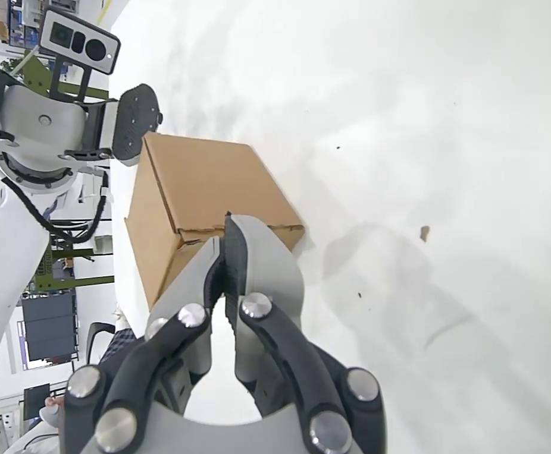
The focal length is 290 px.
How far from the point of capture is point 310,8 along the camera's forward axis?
0.161 metres

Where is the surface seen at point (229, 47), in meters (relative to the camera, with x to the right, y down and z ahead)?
(-0.037, -0.144, 0.222)

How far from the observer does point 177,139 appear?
0.559 feet

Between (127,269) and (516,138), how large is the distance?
1.852 ft

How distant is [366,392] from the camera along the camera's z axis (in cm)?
6.8

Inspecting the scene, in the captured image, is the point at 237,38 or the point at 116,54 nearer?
the point at 237,38

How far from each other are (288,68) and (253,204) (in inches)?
3.45

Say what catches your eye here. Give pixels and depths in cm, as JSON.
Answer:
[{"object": "small brown scrap", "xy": [424, 232], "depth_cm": 12.4}]

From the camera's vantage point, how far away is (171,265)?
5.46 inches

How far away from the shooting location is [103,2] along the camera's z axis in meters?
2.482

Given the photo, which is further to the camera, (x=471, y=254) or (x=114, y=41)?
(x=114, y=41)

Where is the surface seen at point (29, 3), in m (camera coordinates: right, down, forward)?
(-3.405, -3.173, 3.300)

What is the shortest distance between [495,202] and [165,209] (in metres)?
0.136

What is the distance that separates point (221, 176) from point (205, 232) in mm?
44

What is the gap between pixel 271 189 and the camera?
18.2 centimetres

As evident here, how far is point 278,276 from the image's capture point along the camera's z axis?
9.2 cm

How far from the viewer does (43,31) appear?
20.4cm

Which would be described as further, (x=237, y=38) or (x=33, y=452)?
(x=33, y=452)
